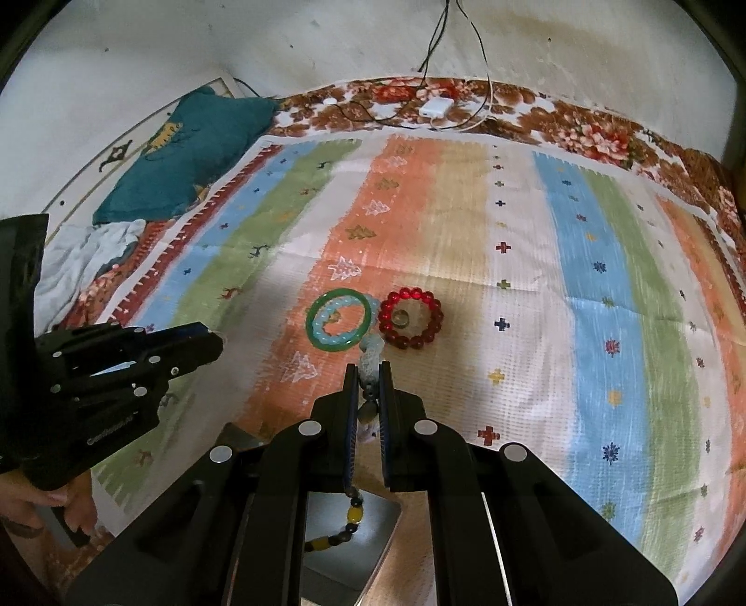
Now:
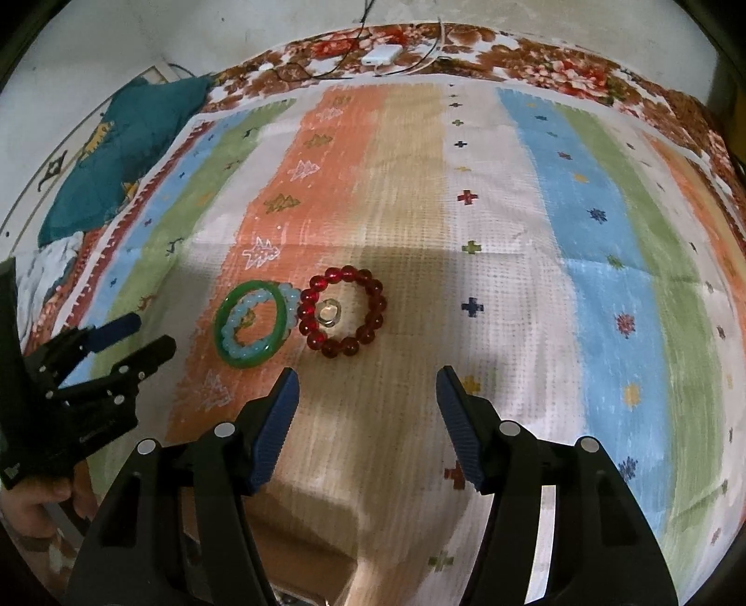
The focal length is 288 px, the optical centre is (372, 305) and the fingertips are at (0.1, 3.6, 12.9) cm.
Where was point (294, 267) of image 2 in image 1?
[373, 284]
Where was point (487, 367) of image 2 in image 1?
[510, 364]
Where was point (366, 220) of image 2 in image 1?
[430, 256]
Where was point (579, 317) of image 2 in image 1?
[576, 337]
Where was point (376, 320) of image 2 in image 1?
[436, 326]
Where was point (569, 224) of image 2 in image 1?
[577, 273]
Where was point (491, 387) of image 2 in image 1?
[511, 377]
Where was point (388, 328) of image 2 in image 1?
[443, 333]
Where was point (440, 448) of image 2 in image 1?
[475, 416]
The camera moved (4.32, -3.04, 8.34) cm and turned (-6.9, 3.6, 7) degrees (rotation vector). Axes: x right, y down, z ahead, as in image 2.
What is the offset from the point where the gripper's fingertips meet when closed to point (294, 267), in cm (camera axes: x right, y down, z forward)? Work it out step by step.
Match in image 1: (373, 284)
Lens distortion: small
With the camera's turn undone = (373, 284) rotated by (6.9, -3.6, -7) degrees = (350, 250)
Disparity in x = 350 − 294 = 56 px
Pixels from centre = 350 − 372 = -22 px
Depth = (focal length × move right − pixels from centre × move ahead) / disparity = (288 × 4.32 − (-22) × 8.34) / 56 = (1244.16 − (-183.48)) / 56 = 1427.64 / 56 = 25.5 cm
Right of the camera ≈ -7.1 cm
Down from the camera ≈ -3.4 cm
From the fingertips = (right, down, depth) − fingertips = (-7.1, -3.4, 25.5) − (0.1, 3.6, 12.9) = (-7.2, -7.0, 12.6) cm
Is that point where the fingertips would close? no
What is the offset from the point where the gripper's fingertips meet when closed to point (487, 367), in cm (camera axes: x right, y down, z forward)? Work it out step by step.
Match in image 1: (510, 364)
Lens distortion: noticeable, but triangulation still works here
With the camera's turn undone = (510, 364) rotated by (6.9, -3.6, -7) degrees = (490, 312)
Disparity in y = 312 − 367 = -55 px
Pixels from centre = 312 − 305 = 7 px
Depth = (focal length × move down − pixels from centre × move ahead) / disparity = (288 × (-3.04) − 7 × 8.34) / (-55) = (-875.52 − 58.38) / (-55) = -933.9 / (-55) = 17.0 cm
Right of the camera ≈ 7.4 cm
Down from the camera ≈ 4.0 cm
From the fingertips = (right, down, depth) − fingertips = (7.4, 4.0, 17.0) − (0.1, 3.6, 12.9) = (7.3, 0.4, 4.1) cm
Is that point where the fingertips would close? no
